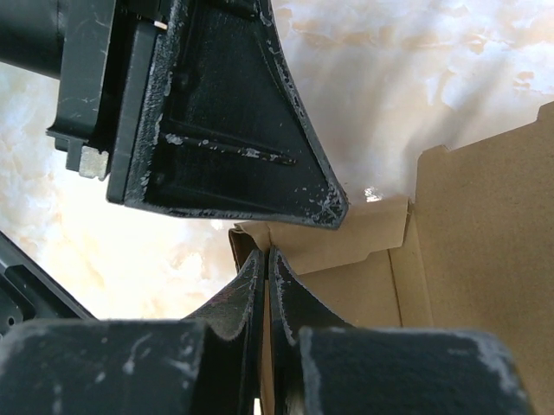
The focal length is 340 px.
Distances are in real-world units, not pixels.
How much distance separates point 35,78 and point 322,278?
286 millimetres

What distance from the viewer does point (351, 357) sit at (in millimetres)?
32

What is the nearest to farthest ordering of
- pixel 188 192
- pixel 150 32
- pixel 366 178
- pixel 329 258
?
pixel 150 32
pixel 188 192
pixel 329 258
pixel 366 178

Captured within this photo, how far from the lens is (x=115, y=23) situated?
0.087m

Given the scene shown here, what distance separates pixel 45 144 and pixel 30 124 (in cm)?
2.5

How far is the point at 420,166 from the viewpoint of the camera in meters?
0.175

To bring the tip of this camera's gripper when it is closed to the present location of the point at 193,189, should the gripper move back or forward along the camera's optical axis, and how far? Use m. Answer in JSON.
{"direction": "back", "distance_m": 0.039}

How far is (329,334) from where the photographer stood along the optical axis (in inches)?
1.30

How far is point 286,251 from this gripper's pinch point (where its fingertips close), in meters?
0.009

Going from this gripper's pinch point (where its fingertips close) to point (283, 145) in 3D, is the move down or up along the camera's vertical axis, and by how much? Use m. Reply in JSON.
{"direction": "up", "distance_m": 0.042}

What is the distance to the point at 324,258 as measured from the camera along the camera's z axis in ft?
0.537

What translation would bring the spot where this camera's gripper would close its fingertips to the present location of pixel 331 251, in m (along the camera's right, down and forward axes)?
(0.030, 0.000, 0.015)

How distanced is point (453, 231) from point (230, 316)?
118 mm

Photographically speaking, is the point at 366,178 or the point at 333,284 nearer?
the point at 333,284

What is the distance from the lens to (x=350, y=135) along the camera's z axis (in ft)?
0.632

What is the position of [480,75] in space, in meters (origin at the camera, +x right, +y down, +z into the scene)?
(0.104, -0.069, 0.171)

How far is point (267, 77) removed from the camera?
104mm

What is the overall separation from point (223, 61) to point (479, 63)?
0.471 feet

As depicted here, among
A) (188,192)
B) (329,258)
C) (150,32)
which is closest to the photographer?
(150,32)

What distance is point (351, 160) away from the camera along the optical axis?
19.2 centimetres

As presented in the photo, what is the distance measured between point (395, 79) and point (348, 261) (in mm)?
103

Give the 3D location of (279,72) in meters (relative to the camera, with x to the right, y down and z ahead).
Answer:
(0.001, -0.041, 0.100)

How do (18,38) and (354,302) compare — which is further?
(354,302)

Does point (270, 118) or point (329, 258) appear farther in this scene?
point (329, 258)

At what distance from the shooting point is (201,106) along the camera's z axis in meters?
0.101

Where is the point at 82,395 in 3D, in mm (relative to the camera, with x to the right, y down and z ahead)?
(-17, 16, 29)
